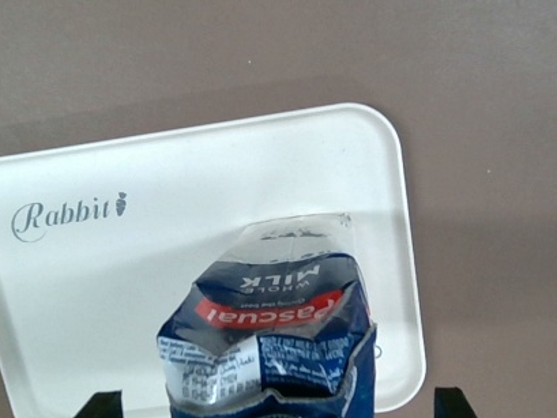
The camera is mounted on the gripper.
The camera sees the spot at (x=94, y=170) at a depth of 36.5 cm.
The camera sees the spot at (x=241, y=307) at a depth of 20.1 cm.
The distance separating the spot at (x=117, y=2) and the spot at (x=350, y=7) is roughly 14.9 cm.
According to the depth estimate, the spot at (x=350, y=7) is 33.0 cm from the camera.
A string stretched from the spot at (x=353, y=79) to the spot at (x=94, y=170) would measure 18.4 cm.
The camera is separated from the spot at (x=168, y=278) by 37.4 cm.
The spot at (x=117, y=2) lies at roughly 34.4 cm from the camera.
